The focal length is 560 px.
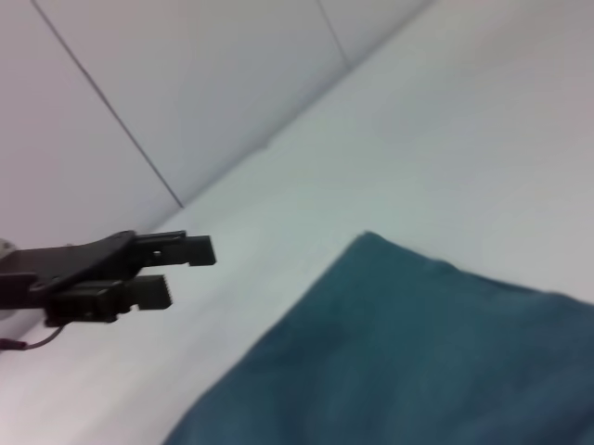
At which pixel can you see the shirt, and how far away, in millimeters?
(418, 352), 369 millimeters

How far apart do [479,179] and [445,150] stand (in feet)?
0.273

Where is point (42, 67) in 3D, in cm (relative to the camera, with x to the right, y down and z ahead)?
(-33.2, -20.2, 72.7)

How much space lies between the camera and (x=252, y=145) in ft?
2.986

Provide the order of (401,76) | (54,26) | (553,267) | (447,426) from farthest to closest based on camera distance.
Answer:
(401,76) → (54,26) → (553,267) → (447,426)

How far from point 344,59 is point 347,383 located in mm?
714

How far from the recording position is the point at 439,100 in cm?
68.3

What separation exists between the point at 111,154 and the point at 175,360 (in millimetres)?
391

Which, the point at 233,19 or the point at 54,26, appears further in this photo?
the point at 233,19

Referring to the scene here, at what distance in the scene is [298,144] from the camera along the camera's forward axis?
2.680ft

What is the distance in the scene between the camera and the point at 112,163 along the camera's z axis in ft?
2.626

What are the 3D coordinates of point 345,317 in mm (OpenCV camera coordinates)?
(34, 72, 433)

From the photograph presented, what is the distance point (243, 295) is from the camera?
54.7 centimetres

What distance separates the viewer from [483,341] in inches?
13.79

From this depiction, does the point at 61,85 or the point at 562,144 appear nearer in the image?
the point at 562,144

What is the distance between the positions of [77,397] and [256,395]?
24.0cm

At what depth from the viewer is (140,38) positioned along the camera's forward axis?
78.3 centimetres

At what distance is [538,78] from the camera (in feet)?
1.959
